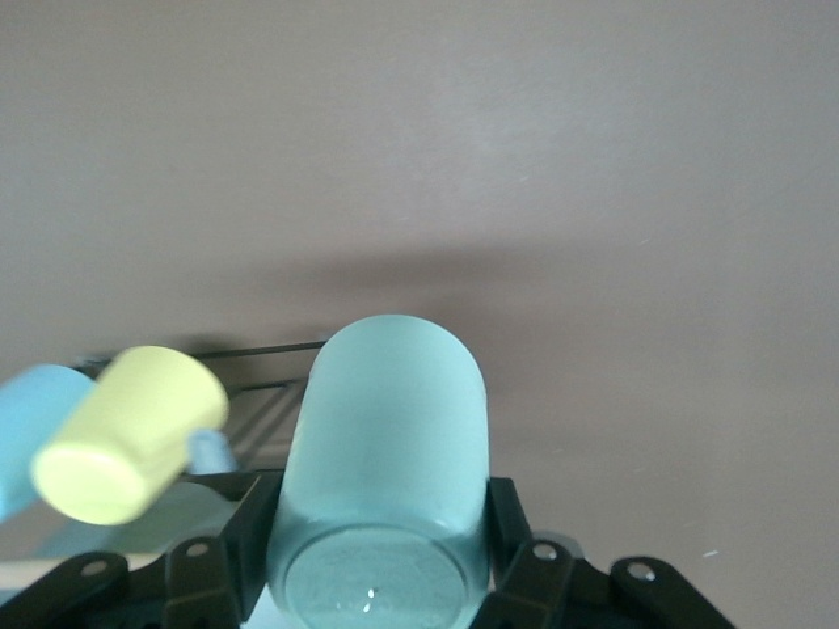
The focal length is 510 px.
Q1. how wide the yellow cup near (125, 435) is?
A1. 2.6 inches

Q2. How much distance separates the camera from the yellow cup near (125, 435)?
A2. 10.2 inches

Q3. How far is the mint cup near (388, 459) from where the picture was taken?
A3. 5.0 inches

Q4. how far away is the blue cup near (34, 427) from the camera in this shot
A4. 11.4 inches

Q5. how far apart the yellow cup near (125, 435) and the blue cup near (34, 427)
A5. 3.0 inches

